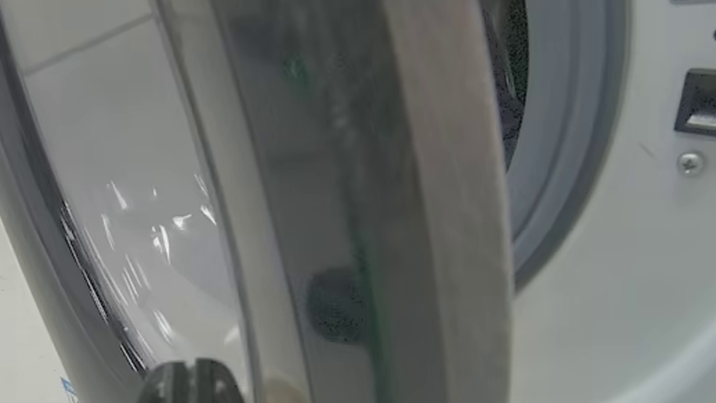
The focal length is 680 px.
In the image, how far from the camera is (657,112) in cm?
28.2

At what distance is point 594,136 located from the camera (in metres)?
0.295

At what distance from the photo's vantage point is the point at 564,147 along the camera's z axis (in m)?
0.301

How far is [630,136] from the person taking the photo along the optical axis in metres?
0.290

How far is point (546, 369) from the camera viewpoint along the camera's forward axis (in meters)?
0.352

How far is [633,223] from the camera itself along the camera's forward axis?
0.991ft

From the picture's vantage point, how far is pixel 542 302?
34.0 centimetres

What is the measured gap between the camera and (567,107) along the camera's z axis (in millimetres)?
294
